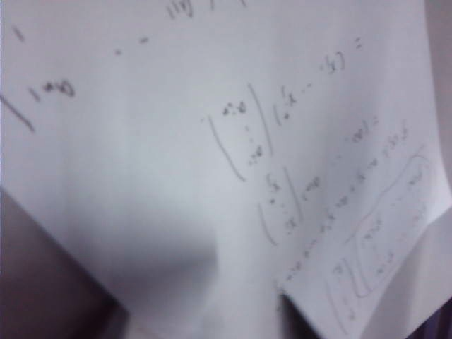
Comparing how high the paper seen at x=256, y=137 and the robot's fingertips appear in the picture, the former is higher.
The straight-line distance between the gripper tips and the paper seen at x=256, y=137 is 2.3 inches.
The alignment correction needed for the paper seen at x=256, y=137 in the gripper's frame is 0.7 inches to the right and 1.2 inches up.
